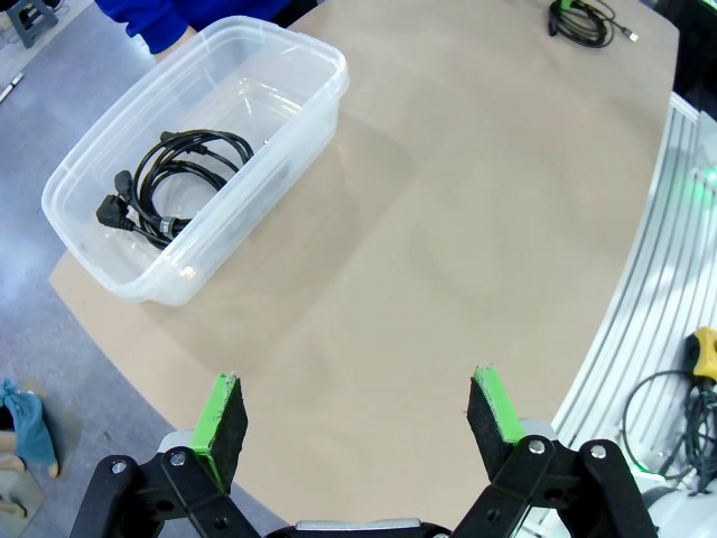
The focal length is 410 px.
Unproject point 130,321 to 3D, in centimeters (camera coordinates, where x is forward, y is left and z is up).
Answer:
(41.6, 26.2, -5.1)

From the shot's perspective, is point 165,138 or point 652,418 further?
point 652,418

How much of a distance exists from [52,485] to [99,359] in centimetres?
59.9

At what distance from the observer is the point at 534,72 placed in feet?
1.724

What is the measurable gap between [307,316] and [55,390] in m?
1.475

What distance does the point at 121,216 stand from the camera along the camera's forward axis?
40.4cm

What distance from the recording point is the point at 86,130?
5.426 feet

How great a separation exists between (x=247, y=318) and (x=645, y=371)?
0.596m

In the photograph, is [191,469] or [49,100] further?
[49,100]

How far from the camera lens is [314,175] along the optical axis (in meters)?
0.468

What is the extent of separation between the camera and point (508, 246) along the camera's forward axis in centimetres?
43.4

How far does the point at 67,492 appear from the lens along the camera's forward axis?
1.115 meters

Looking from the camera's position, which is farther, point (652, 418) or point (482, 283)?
point (652, 418)

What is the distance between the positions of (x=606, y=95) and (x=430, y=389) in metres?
0.529

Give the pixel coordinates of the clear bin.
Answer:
(324, 68)

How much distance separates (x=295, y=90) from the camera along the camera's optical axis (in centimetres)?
46.7

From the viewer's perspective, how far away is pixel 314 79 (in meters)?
0.426

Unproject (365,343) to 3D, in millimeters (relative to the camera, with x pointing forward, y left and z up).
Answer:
(404, -8, -67)
